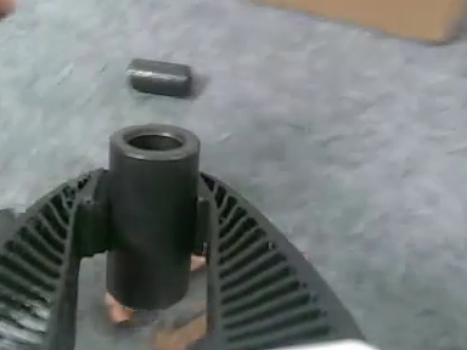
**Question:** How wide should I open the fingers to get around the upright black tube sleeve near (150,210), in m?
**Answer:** It measures about 0.020 meters.

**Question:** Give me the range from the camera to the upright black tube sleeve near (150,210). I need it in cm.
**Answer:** Looks like 12.0 centimeters.

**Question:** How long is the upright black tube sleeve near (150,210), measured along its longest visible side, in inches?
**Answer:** About 1.7 inches, I think.

